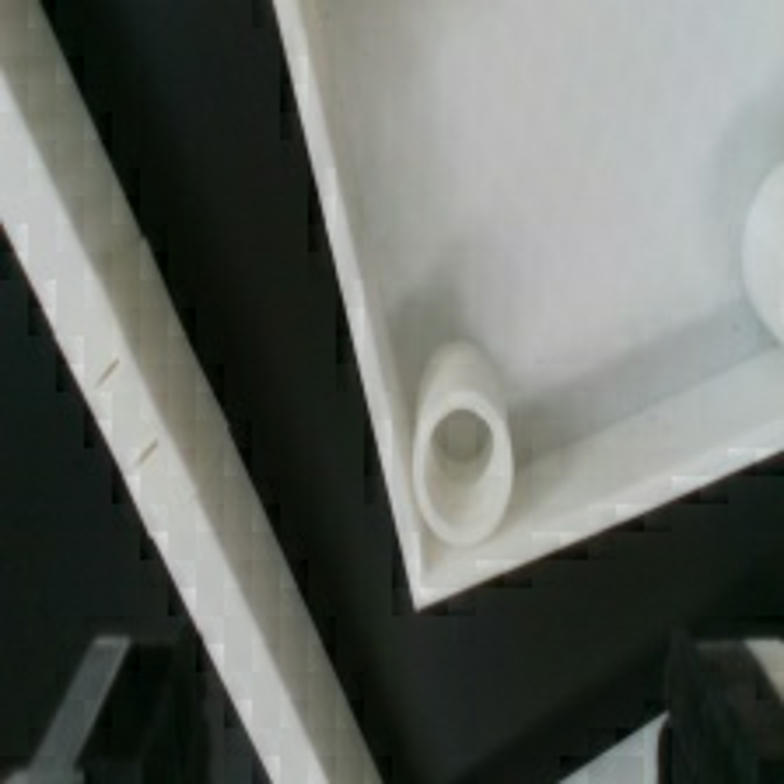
Before I do anything, I need to know how wide the round corner socket at pixel (463, 456) is.
about 30 mm
